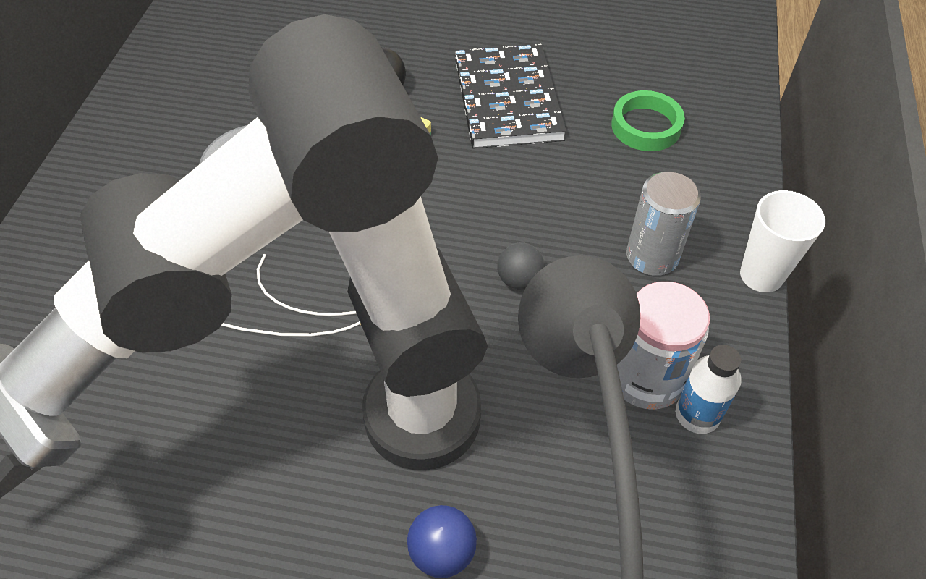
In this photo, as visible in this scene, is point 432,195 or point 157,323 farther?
point 432,195

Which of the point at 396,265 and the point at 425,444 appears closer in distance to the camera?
the point at 396,265

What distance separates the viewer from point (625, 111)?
3.979 feet

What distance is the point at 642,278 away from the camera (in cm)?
104.1

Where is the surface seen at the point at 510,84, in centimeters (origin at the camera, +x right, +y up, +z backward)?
(6.9, 29.7, -122.4)

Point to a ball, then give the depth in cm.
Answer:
(519, 265), 98.7 cm

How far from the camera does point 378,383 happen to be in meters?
0.91

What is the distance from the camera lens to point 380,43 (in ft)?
4.28

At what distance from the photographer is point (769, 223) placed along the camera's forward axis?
101.1cm

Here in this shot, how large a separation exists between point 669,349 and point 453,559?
29.0 cm

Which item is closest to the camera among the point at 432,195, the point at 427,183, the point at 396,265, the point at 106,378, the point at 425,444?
the point at 427,183

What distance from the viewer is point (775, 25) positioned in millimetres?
1339

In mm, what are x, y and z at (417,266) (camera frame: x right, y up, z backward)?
(-35, 18, -652)

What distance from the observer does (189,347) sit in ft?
3.21

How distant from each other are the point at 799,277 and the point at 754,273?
1.417ft

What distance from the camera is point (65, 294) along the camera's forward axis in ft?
2.11

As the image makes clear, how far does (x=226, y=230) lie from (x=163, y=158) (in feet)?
2.09

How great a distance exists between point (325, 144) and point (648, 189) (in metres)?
0.55
